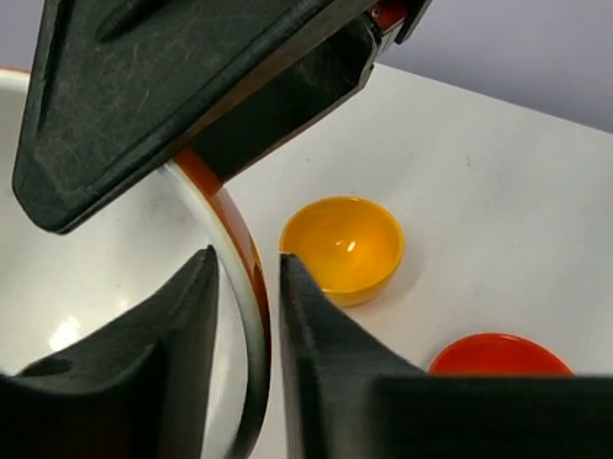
Input: depth from camera for pixel x=111, y=130
Reply in plain English.
Output: It's roughly 9.9 cm from the lens.
Input: depth from camera for pixel x=155, y=217
Reply in plain English.
Output: It's roughly 15.2 cm from the lens.
Input: depth from camera for pixel x=323, y=108
Reply in plain English.
Output: It's roughly 17.2 cm from the lens.
Input: depth from camera for pixel x=19, y=47
Reply in plain English.
Output: It's roughly 53.3 cm from the lens.
Input: depth from camera for pixel x=177, y=426
Reply in plain English.
Output: It's roughly 9.7 cm from the lens.
